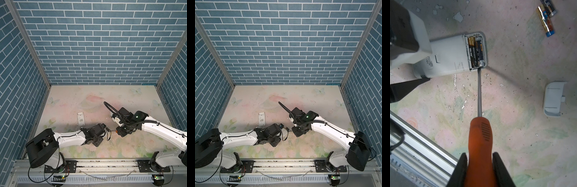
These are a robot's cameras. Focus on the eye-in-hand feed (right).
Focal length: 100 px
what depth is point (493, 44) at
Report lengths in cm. Approx. 18.3 centimeters
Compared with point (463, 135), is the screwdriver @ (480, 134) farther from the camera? No
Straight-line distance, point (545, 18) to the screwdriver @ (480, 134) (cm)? Approx. 17.9 centimeters
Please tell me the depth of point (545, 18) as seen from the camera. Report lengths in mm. Approx. 162 millimeters
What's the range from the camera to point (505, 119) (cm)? Approx. 20.5 centimeters
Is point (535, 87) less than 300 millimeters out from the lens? Yes
